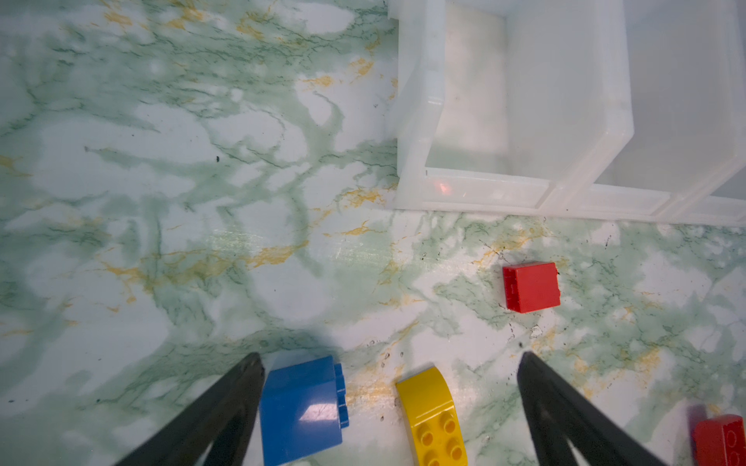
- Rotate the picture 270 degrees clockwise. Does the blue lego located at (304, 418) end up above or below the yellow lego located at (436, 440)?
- below
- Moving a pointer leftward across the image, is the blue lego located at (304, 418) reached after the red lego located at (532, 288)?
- yes
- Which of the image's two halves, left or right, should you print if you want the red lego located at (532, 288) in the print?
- right
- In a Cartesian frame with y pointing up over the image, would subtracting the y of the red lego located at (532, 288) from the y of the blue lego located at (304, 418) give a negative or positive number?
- negative
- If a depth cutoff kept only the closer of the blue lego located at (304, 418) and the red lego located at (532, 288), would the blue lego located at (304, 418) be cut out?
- no
